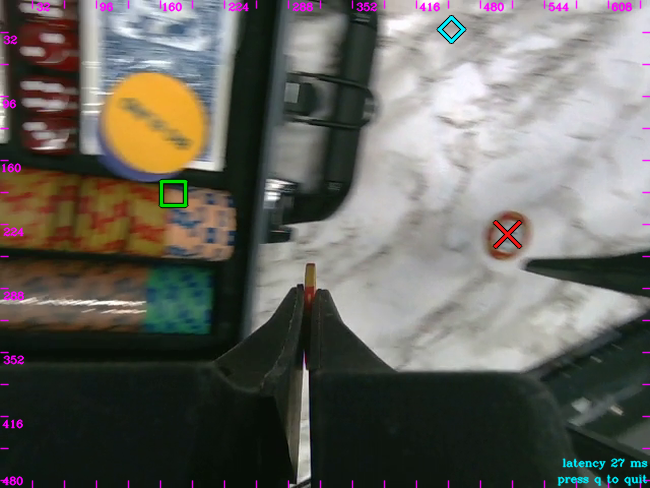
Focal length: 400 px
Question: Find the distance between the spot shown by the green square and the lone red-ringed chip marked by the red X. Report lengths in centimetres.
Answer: 24.7

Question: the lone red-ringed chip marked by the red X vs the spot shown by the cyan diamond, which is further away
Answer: lone red-ringed chip marked by the red X

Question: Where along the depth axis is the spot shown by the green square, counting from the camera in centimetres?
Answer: 20.4

